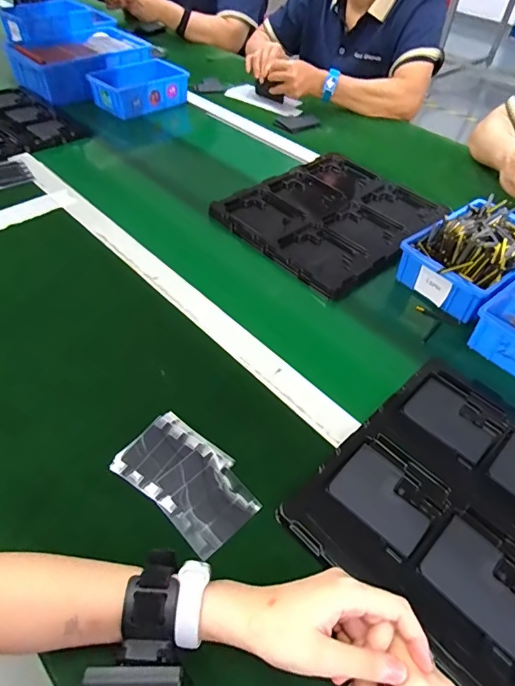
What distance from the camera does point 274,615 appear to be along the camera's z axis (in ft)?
0.993

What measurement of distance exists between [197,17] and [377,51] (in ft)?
2.030

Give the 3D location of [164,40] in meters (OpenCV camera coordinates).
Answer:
(-0.306, -0.997, 1.448)

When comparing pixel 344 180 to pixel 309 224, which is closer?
pixel 309 224

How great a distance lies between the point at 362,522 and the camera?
40.6cm

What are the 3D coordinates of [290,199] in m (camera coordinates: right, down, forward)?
(0.059, -0.255, 0.782)

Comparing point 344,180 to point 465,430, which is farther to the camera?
point 344,180

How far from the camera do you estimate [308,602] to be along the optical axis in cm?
30.6

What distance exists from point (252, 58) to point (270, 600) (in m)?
1.166

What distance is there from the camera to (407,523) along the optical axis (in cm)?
40.5

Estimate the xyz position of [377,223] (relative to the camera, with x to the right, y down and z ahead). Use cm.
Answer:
(20.5, -20.4, 74.7)

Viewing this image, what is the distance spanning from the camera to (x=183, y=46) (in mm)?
1445

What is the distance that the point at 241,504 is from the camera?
16.40 inches

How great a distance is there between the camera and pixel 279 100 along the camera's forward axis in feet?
3.576

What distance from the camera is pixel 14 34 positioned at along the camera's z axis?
1071 millimetres

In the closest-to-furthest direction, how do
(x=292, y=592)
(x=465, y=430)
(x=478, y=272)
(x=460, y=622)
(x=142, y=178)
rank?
1. (x=292, y=592)
2. (x=460, y=622)
3. (x=465, y=430)
4. (x=478, y=272)
5. (x=142, y=178)

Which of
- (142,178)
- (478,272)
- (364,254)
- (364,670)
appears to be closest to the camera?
(364,670)

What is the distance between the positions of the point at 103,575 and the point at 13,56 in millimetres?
1177

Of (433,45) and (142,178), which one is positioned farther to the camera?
(433,45)

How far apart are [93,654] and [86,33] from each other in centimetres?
134.4

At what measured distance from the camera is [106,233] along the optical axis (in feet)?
2.271

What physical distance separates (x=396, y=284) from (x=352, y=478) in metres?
0.338

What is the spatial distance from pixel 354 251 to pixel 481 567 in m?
0.453
